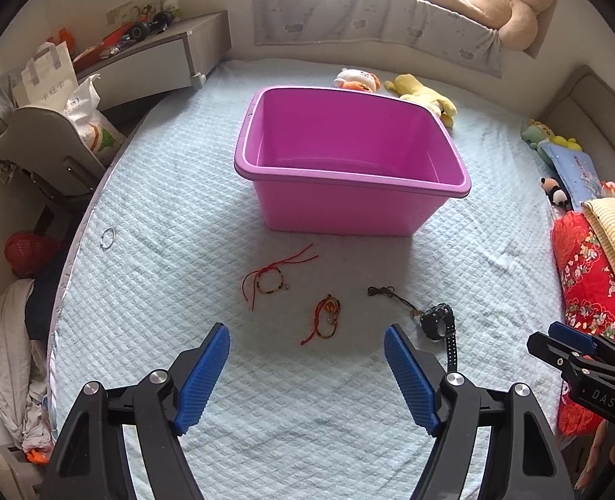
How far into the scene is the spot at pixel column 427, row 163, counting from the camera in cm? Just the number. 45.4
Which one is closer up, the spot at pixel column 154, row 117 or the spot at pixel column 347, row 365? spot at pixel column 347, row 365
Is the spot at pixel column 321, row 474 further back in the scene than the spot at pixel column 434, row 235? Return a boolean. False
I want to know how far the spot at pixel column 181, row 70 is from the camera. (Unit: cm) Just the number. 57.5
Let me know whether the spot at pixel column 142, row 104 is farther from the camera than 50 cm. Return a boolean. True
